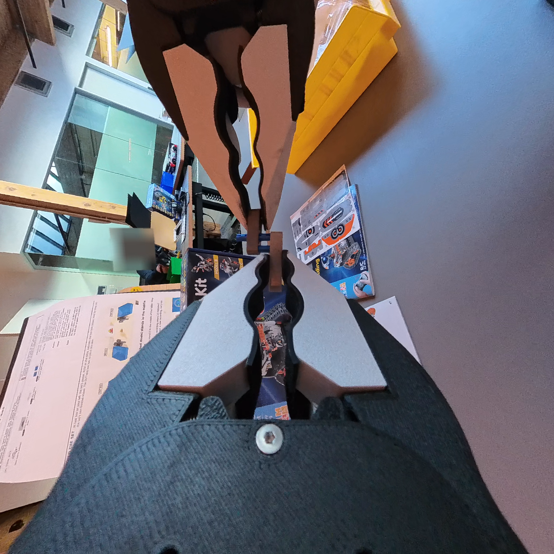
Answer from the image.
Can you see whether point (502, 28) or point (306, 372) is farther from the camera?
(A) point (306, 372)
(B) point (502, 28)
(B)
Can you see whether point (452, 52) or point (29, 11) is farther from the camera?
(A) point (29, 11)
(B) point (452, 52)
(A)
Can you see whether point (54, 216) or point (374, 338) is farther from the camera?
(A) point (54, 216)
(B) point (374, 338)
(A)
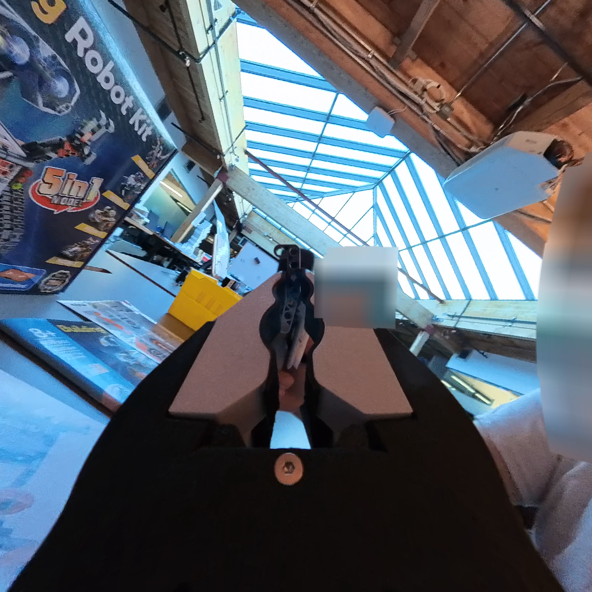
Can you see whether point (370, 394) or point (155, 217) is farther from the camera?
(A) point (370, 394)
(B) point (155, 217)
(B)
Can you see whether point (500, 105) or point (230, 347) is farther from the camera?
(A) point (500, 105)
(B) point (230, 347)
(A)
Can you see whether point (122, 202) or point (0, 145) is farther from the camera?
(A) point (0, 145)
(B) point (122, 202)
(B)
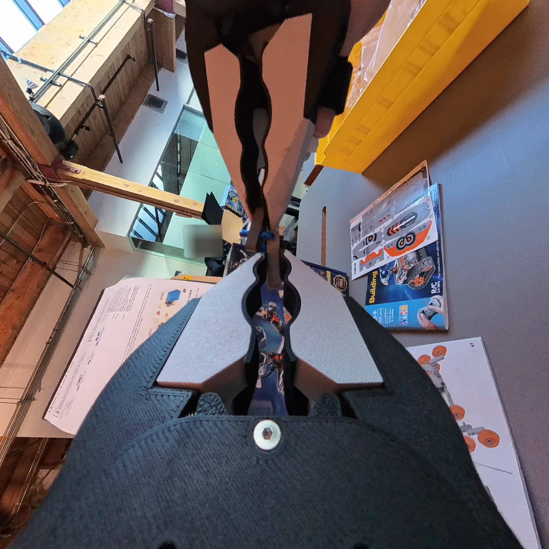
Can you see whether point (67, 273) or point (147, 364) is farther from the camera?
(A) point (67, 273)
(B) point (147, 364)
(A)
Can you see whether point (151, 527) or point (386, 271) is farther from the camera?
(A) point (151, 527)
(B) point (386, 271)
(B)
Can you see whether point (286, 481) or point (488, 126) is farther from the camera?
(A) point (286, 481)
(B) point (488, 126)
(B)
